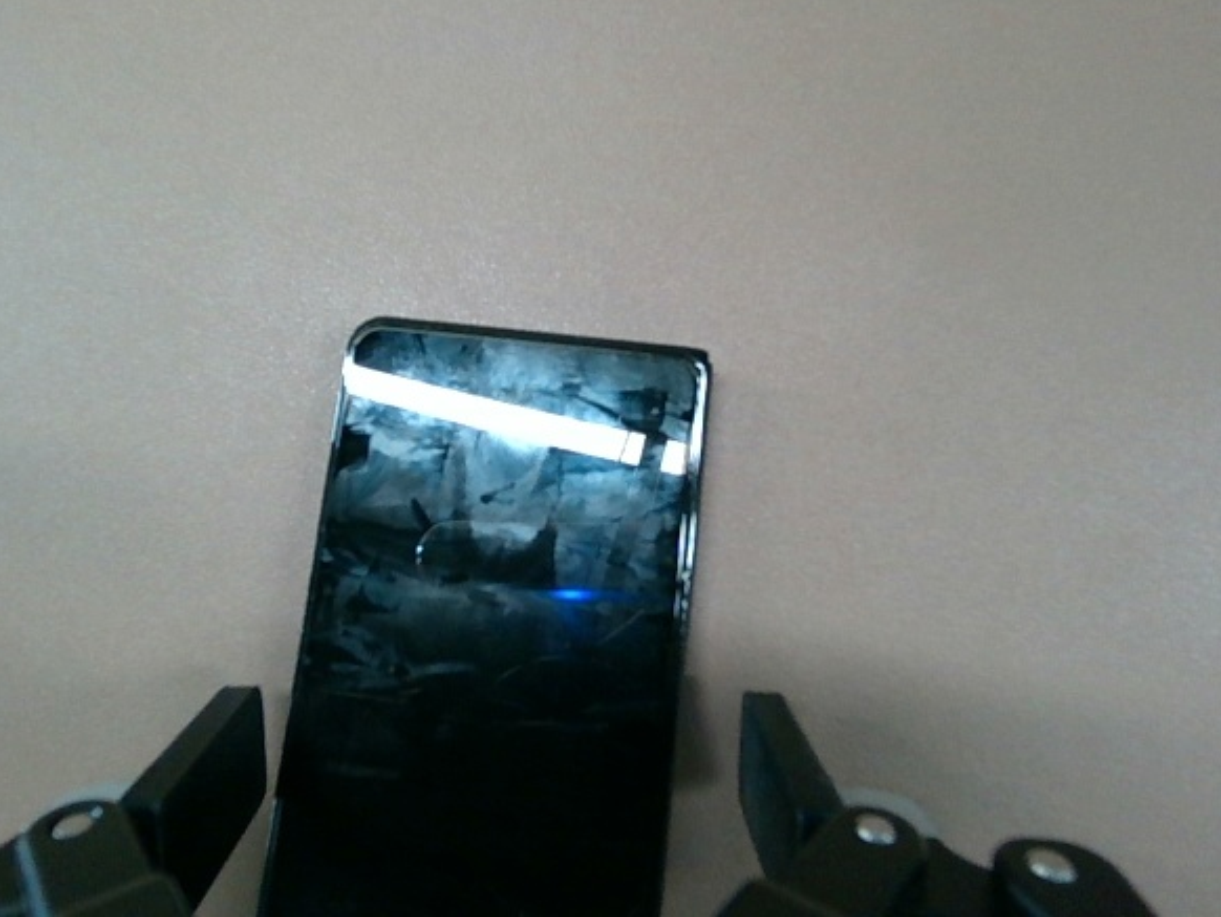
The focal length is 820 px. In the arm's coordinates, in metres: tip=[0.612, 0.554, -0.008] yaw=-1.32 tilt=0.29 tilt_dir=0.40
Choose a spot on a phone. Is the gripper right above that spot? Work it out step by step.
Phone: at (481, 739)
Spot straight below the gripper: (509, 712)
Error right in the image: about -0.004 m
Error up in the image: about -0.002 m
Image right, in the arm's axes = (cos(yaw), sin(yaw)) = (cos(-1.32), sin(-1.32)) = (0.248, -0.969)
Image up, in the arm's axes = (-sin(yaw), cos(yaw)) = (0.969, 0.248)
Move = error right * image right + error up * image up = -0.004 * (0.248, -0.969) + (-0.002) * (0.969, 0.248) = (-0.003, 0.003) m
Goal = tip + move = (0.612, 0.554) + (-0.003, 0.003) = (0.609, 0.557) m
Distance to move = sqrt((-0.003)^2 + 0.003^2) = 0.004 m
Lined up (within 0.02 m)? 0.004 < 0.02, so yes
